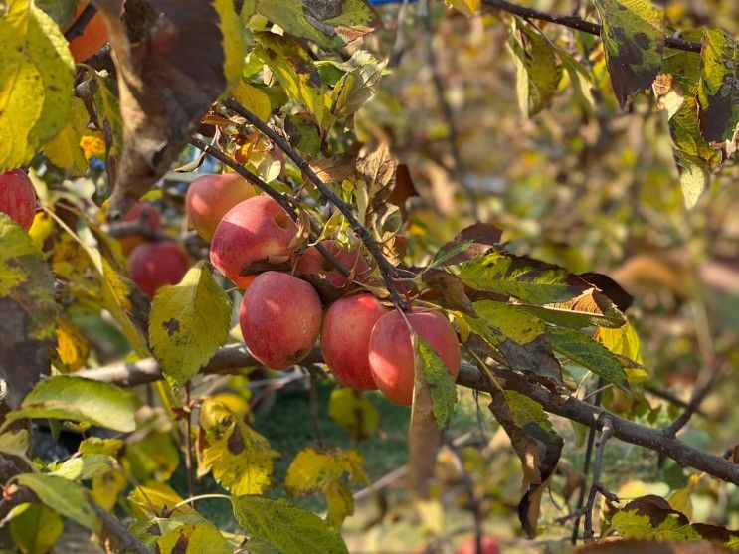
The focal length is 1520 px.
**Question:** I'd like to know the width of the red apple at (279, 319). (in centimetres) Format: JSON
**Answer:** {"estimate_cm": 7.0}

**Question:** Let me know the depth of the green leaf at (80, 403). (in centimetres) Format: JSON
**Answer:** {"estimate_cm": 95.3}

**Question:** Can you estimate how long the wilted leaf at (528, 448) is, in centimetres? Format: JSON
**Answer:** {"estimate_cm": 11.8}

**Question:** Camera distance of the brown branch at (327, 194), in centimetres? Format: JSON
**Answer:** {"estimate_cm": 104.3}

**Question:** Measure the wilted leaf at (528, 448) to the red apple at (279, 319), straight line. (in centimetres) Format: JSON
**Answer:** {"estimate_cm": 20.5}

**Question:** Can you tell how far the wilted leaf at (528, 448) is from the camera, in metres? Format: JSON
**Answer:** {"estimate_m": 1.116}

